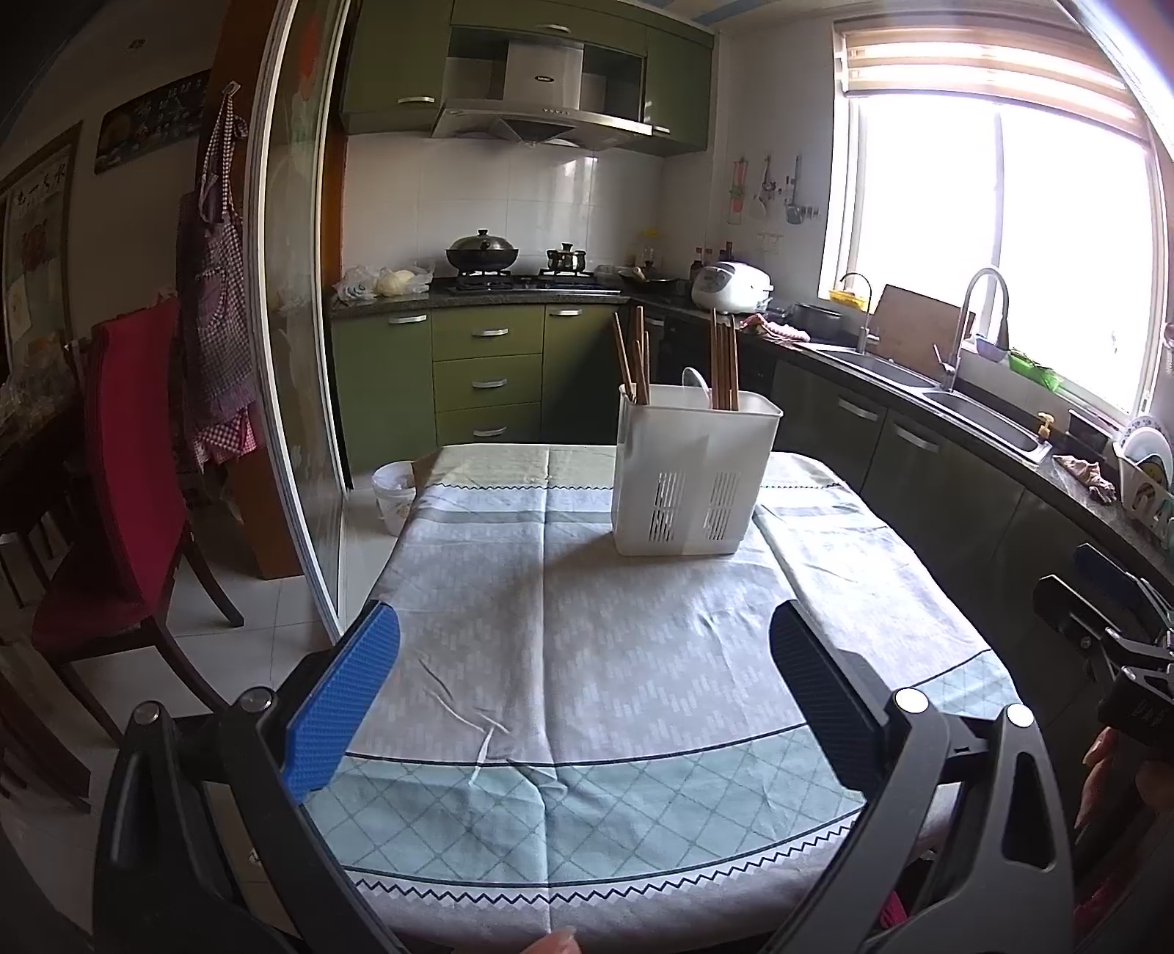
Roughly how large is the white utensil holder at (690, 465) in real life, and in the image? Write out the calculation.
Physical size ≈ 16.3 cm
Edge pixels: (689, 554), (702, 389)
Size in the image = √((702 - 689)² + (554 - 389)²) = 166 px
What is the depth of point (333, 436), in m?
1.558
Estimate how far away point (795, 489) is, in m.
0.582
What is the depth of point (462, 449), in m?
0.618
